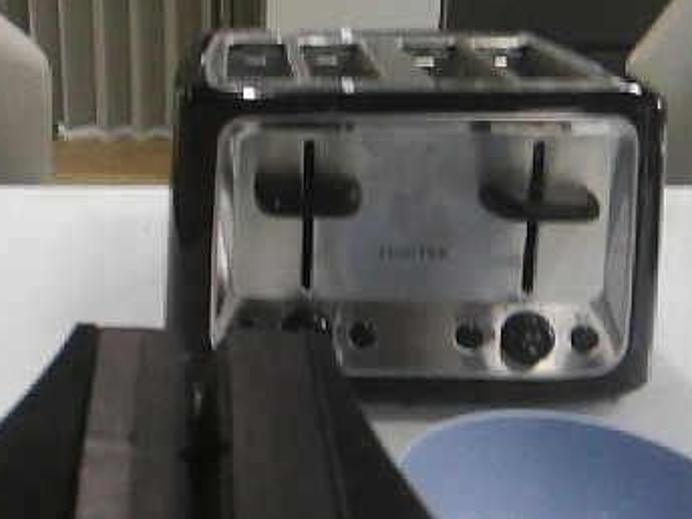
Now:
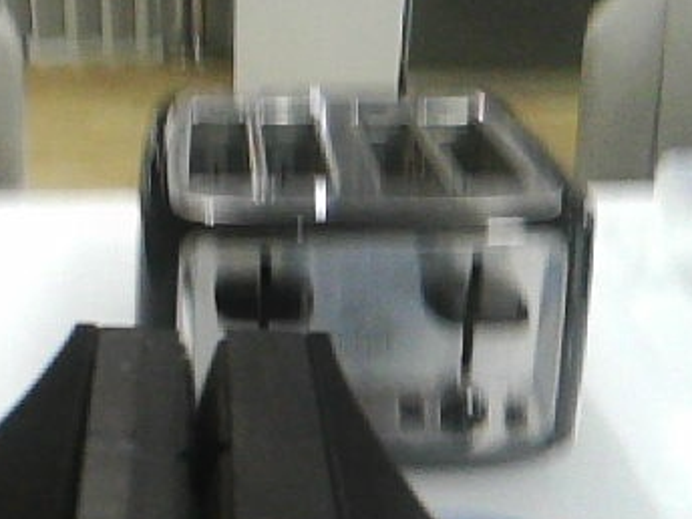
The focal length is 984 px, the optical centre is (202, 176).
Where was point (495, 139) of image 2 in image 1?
[551, 55]
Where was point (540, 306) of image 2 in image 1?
[610, 201]
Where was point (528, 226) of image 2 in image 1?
[593, 114]
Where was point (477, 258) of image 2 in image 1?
[539, 145]
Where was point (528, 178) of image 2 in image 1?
[590, 75]
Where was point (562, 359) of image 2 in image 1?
[635, 267]
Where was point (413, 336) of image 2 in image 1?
[469, 240]
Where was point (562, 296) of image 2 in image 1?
[633, 189]
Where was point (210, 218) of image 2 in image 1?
[251, 94]
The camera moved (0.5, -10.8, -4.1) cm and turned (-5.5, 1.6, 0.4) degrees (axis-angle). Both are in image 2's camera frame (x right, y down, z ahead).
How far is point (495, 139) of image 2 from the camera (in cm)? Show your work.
Same point in image 1: (551, 55)
Lens distortion: small
With the camera's turn undone = (551, 55) rotated by (5.5, -1.6, -0.4) degrees = (525, -43)
Disparity in y = -43 - 139 = -182 px
Pixels from centre = -43 - 176 = -219 px
Depth = (focal length · move down - pixels from centre · move ahead) / disparity = (984 · (-10.8) - (-219) · (-4.1)) / (-182) = (-10627.2 - 897.9) / (-182) = -11525.1 / (-182) = 63.3 cm
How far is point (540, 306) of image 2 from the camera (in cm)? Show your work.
Same point in image 1: (610, 201)
Lens distortion: small
With the camera's turn undone = (610, 201) rotated by (5.5, -1.6, -0.4) degrees = (579, 104)
Disparity in y = 104 - 306 = -202 px
Pixels from centre = 104 - 176 = -72 px
Depth = (focal length · move down - pixels from centre · move ahead) / disparity = (984 · (-10.8) - (-72) · (-4.1)) / (-202) = (-10627.2 - 295.2) / (-202) = -10922.4 / (-202) = 54.1 cm
